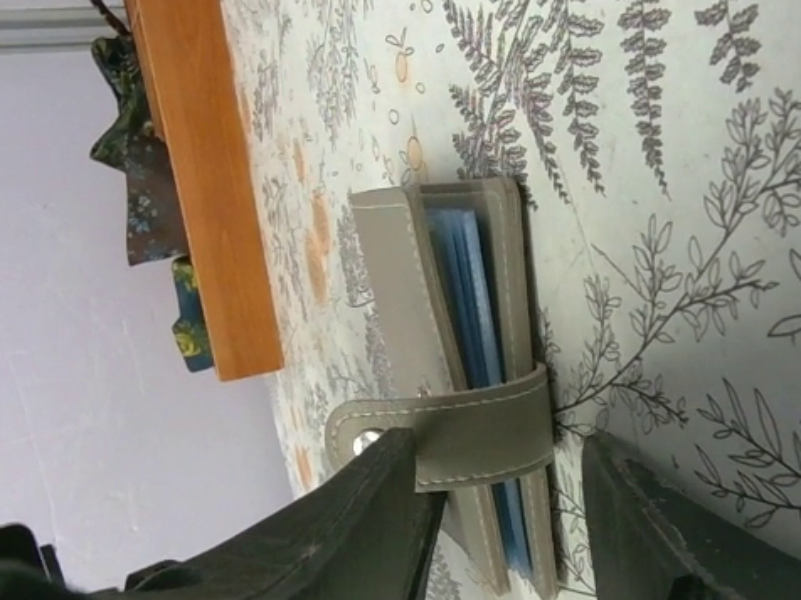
Query: Which direction and how far sideways to align the fingertips with the grey card holder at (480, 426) (mm)?
Result: left 5 mm
Query: What's the approach-axis offset to the grey card holder from the fingertips (mm)?
Result: ~8 mm
